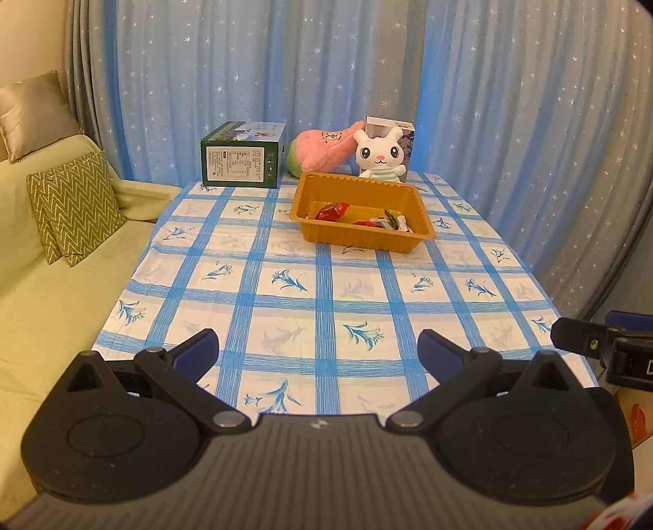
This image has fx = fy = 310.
Question: Width across the yellow tray, please.
A: 473 mm B: 1417 mm C: 818 mm D: 273 mm
Answer: D

Question: Report the depth value at the white bunny plush at (379, 157).
A: 1433 mm B: 720 mm
Answer: B

Question: How far into the scene is the pink plush at (316, 149), counting from the camera?
A: 783 mm B: 395 mm
Answer: A

Question: Please tell me the depth of the yellow tray as seen from the camera.
A: 702 mm B: 1266 mm
Answer: A

Question: Taking depth into account, what's the distance between the yellow tray at (368, 195) and the pink plush at (316, 149)?
A: 96 mm B: 66 mm C: 206 mm D: 141 mm
Answer: C

Question: Estimate how far the green box at (241, 153) lies from the white bunny plush at (379, 157) in the physical scene.
A: 616 mm B: 345 mm
Answer: B

